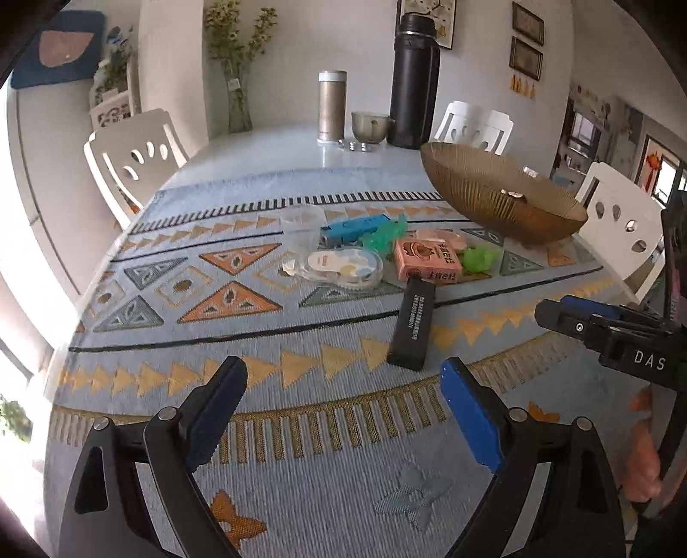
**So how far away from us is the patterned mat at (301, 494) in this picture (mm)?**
101 mm.

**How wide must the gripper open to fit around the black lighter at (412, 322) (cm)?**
2.4 cm.

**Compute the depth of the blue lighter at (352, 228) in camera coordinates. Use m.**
0.258 m.

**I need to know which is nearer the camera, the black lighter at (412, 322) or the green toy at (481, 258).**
The black lighter.

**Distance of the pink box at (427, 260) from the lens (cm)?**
21.3 cm.

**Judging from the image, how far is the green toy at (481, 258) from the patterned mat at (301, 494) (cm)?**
23.8 cm.

